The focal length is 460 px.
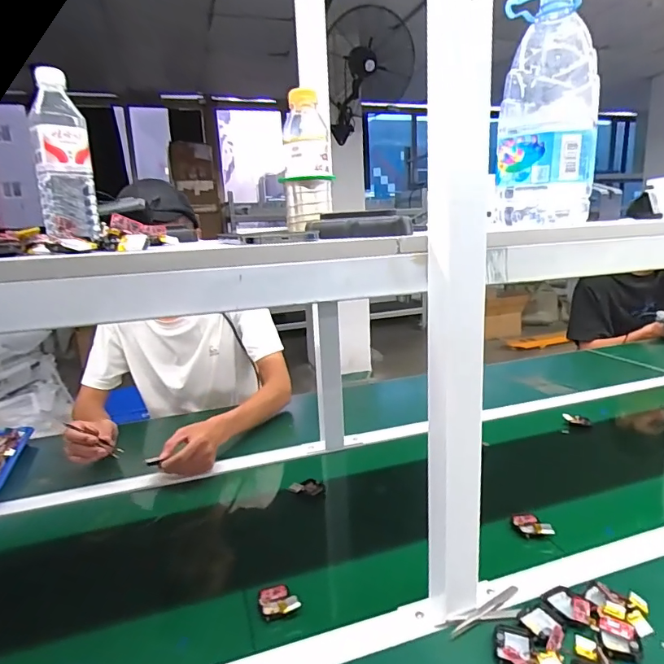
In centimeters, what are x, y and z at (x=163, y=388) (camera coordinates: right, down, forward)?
(-42.5, 14.3, 117.0)

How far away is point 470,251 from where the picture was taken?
1.379 ft

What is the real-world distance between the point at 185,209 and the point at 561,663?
92.7 cm

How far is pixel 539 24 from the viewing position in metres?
0.50

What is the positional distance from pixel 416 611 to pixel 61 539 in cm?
64.8

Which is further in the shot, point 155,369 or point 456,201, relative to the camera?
point 155,369

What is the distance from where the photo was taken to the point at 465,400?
448 millimetres

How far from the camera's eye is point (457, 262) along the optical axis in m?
0.42

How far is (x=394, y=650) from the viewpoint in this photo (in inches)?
18.60

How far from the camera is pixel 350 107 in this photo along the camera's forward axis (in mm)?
2388

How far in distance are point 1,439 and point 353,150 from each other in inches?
86.78

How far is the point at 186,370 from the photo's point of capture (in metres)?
1.11

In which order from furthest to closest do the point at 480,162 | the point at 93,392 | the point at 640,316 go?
the point at 640,316 → the point at 93,392 → the point at 480,162

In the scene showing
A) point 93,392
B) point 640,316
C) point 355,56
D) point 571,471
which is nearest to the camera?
point 93,392

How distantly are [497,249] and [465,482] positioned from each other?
24.0 cm

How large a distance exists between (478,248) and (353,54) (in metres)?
2.23

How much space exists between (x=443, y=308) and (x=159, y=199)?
2.145 feet

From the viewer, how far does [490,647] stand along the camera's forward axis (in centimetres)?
46.4

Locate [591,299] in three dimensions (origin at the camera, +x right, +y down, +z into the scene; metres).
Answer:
(0.925, -0.114, 1.647)

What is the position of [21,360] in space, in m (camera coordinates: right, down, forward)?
(-1.149, 0.104, 1.713)

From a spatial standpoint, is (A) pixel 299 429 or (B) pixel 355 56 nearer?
(A) pixel 299 429

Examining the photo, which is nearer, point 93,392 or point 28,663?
point 28,663

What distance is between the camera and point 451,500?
47.1cm
